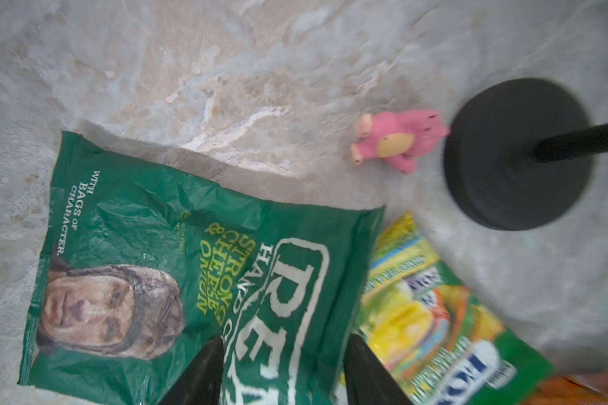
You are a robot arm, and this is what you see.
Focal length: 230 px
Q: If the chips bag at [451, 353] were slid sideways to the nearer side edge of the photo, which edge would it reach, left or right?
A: right
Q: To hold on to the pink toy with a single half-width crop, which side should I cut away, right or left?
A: left
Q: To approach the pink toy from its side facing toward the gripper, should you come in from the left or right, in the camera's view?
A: left
